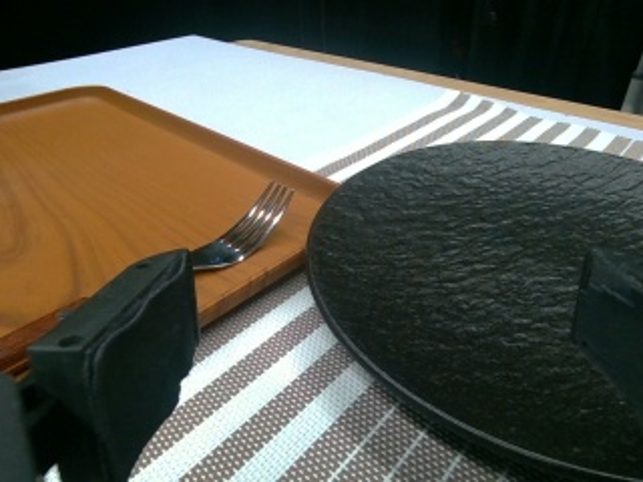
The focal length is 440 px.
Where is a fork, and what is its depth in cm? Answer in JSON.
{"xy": [234, 246], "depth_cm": 22.0}
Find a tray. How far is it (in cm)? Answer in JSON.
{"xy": [79, 183], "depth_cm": 28.9}
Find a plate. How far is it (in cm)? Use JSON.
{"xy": [455, 233], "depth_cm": 21.4}
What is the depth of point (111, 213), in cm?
25.7
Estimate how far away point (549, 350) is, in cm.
15.3
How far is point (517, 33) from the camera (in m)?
1.774
